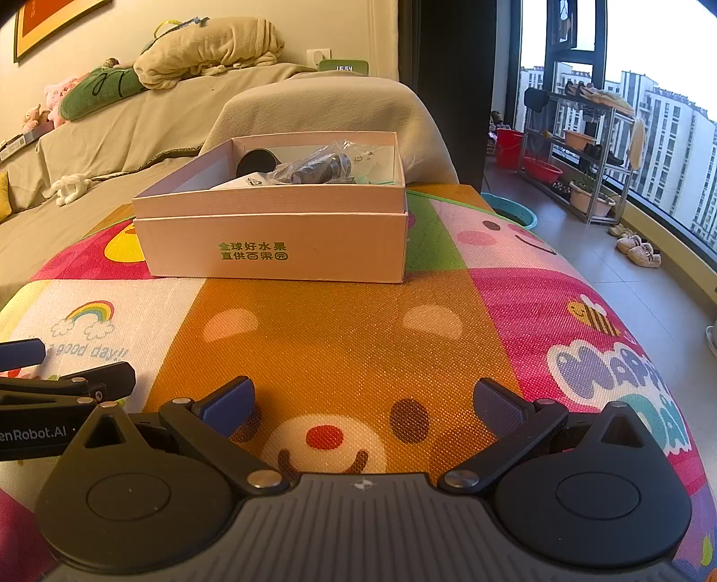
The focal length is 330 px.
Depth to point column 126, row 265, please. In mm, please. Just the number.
243
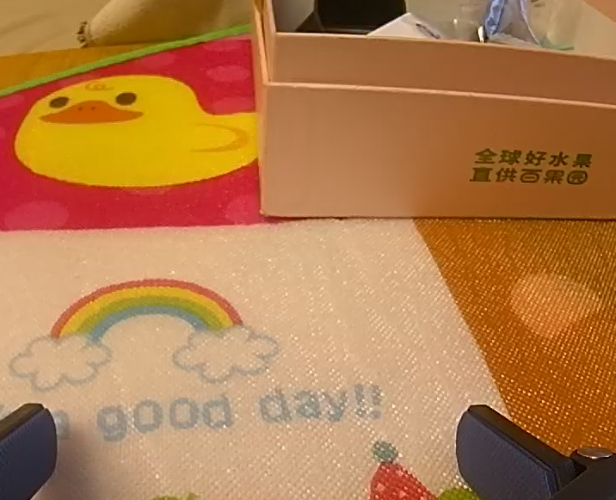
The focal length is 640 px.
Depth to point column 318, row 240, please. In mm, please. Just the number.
219
